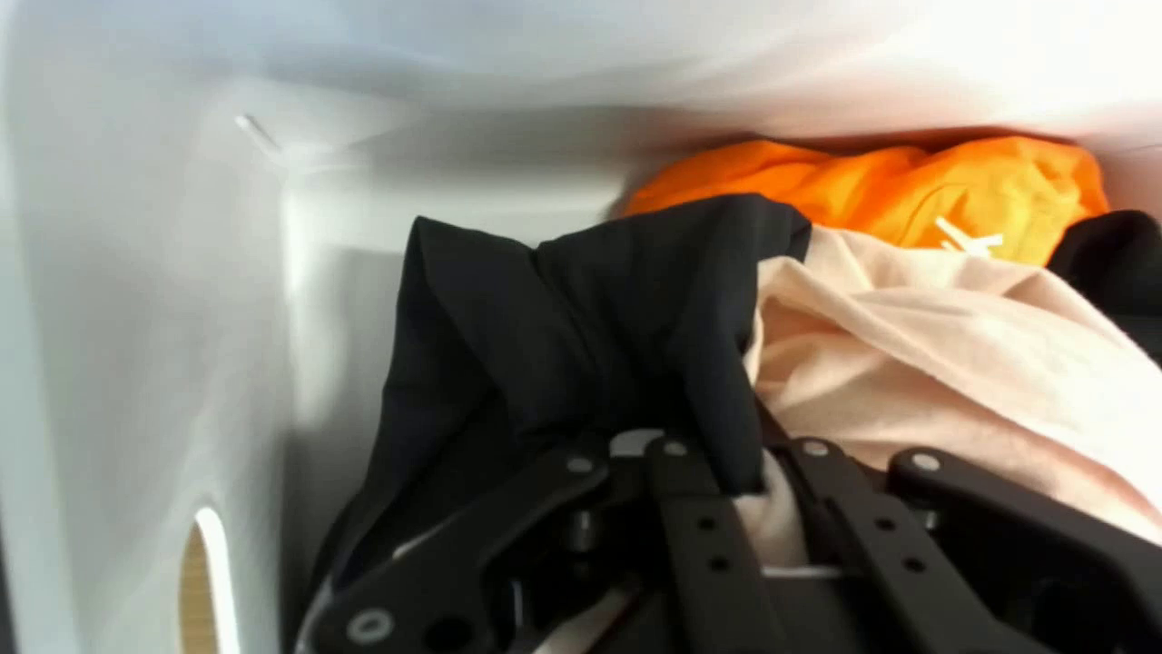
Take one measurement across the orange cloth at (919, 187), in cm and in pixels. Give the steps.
Physical size ≈ 17.5 cm
Edge pixels: (689, 158), (1107, 211)
Size in the image = √((1107 − 689)² + (211 − 158)²) = 421 px
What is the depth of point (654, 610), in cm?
8.8
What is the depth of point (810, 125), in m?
0.25
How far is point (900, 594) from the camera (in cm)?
8.3
